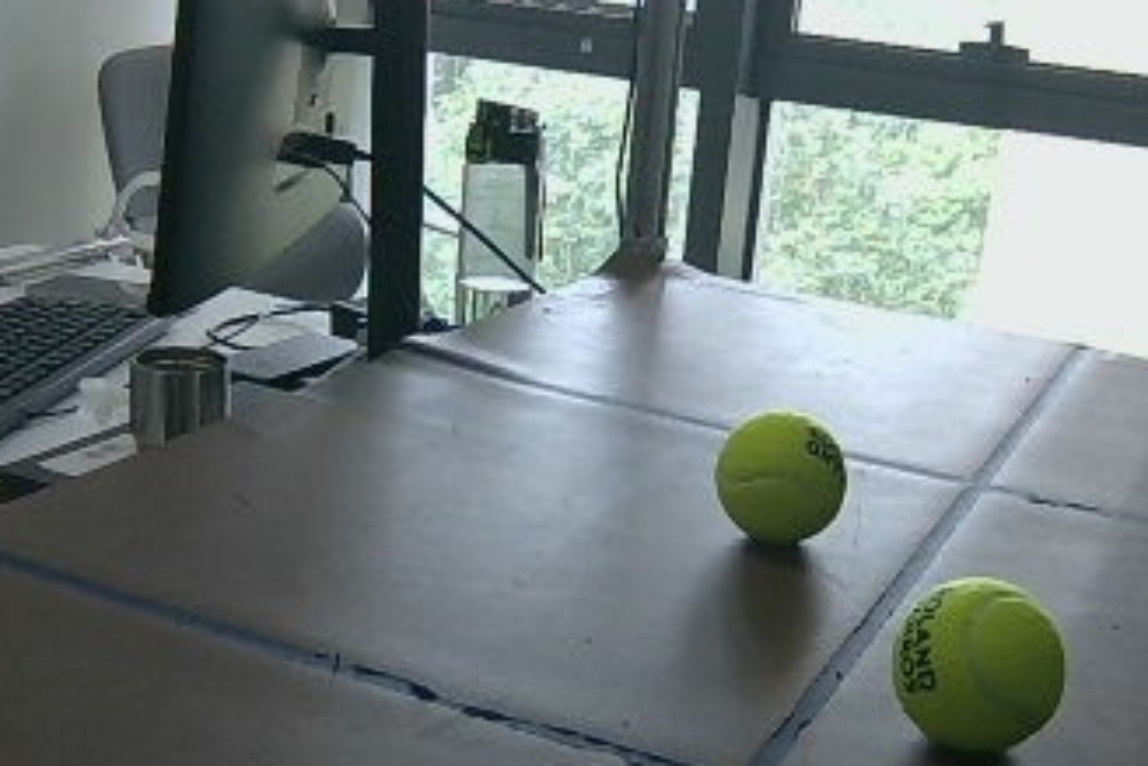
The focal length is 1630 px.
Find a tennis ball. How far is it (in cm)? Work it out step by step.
Location: (978, 659)
Edge pixels: (978, 578), (978, 750)
Size in the image = 750 − 578 = 172 px
True size ≈ 6.5 cm
Distance from the camera = focal length × true size ÷ size in the image = 1630 × 6.5 ÷ 172 = 61.6 cm
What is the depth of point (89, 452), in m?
0.956
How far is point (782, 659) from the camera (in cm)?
70.6
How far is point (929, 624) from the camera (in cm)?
62.9
